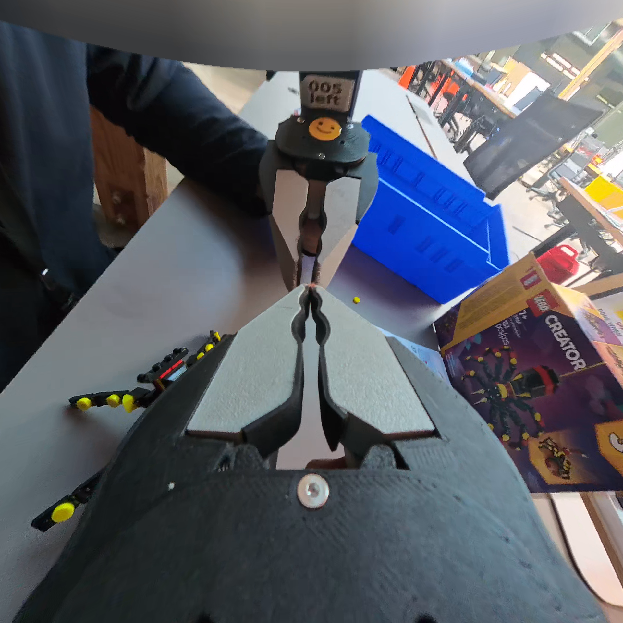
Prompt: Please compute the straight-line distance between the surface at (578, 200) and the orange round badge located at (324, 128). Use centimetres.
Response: 244.7

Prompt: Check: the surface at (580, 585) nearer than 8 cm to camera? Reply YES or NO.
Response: YES

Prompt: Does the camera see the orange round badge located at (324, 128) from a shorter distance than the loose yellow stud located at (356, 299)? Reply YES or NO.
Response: YES

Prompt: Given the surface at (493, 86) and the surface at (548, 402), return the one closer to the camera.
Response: surface at (548, 402)

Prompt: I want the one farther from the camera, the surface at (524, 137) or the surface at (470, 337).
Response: surface at (524, 137)

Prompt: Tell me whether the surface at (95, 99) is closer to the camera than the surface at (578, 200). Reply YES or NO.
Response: YES

